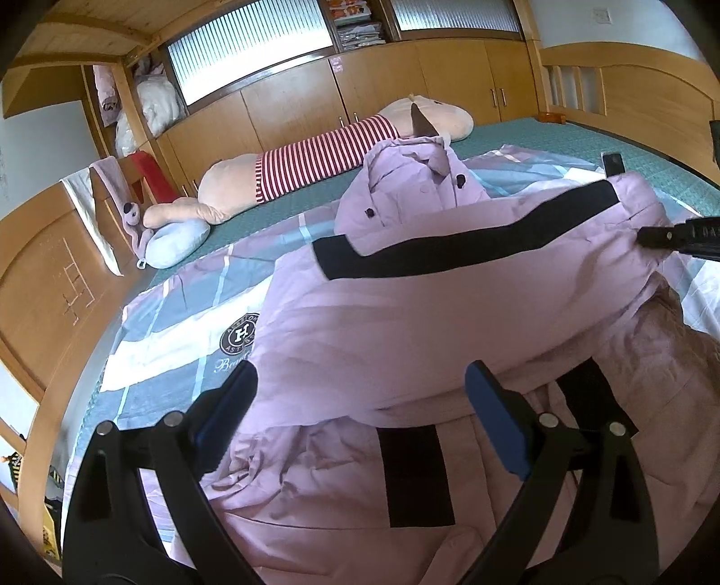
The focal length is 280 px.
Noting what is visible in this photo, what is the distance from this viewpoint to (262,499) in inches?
5.63

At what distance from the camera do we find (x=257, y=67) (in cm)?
84.3

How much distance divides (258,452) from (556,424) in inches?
7.84

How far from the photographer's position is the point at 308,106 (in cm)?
92.9

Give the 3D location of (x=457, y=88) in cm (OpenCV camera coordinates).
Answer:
(43.6, -87.8, 95.0)

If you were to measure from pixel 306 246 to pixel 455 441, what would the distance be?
0.260 m

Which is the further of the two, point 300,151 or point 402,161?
point 300,151

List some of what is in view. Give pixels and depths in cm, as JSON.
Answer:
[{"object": "jacket", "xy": [405, 324], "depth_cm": 19.7}]

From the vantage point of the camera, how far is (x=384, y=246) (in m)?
0.269

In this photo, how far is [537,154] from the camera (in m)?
0.565

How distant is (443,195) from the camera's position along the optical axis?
0.392m

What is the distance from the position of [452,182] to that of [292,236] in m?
0.337

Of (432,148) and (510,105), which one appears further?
(510,105)

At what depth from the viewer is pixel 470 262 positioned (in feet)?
0.729

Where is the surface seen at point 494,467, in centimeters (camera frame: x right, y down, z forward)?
(9.0, 12.2, 13.9)

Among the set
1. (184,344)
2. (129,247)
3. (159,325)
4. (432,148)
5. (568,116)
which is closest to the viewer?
(184,344)

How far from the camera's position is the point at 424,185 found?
403 millimetres

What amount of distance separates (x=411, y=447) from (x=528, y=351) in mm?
106
